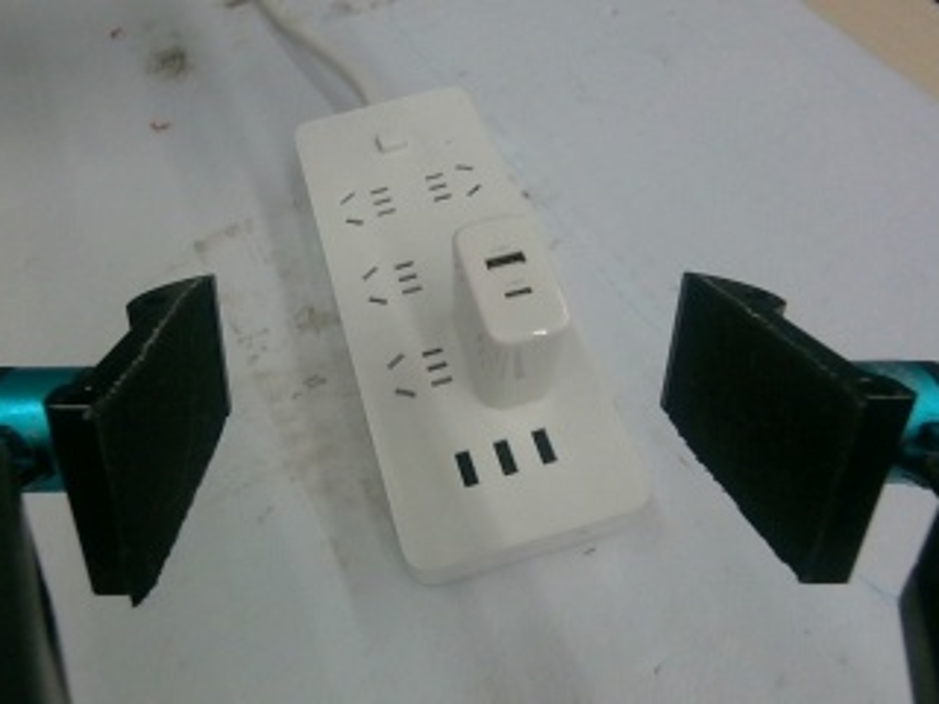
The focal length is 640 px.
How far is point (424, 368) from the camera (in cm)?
23.9
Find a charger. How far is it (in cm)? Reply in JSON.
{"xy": [503, 306], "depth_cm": 20.5}
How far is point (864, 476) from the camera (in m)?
0.077
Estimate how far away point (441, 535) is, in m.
0.209
